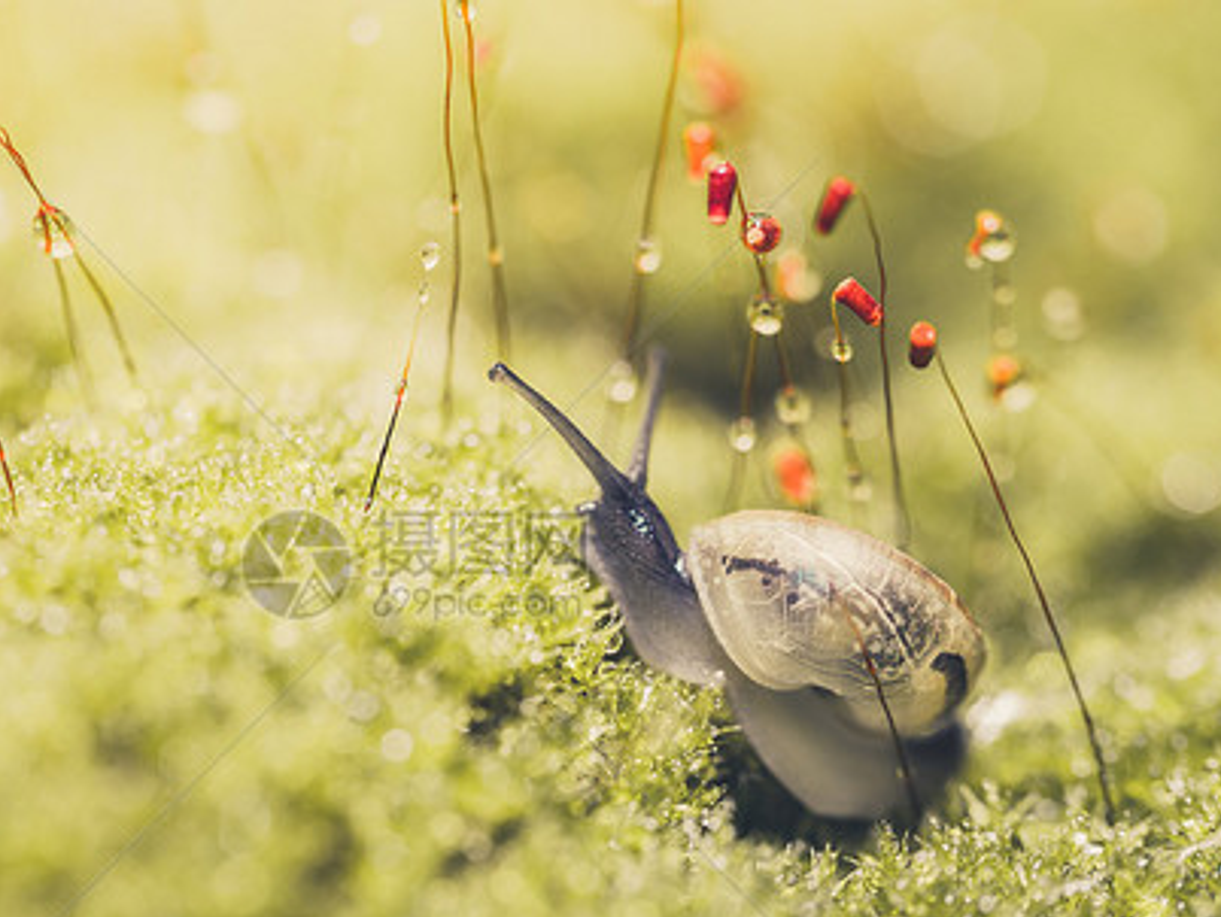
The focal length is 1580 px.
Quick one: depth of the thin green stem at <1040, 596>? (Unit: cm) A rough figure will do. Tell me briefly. 4 cm or so.
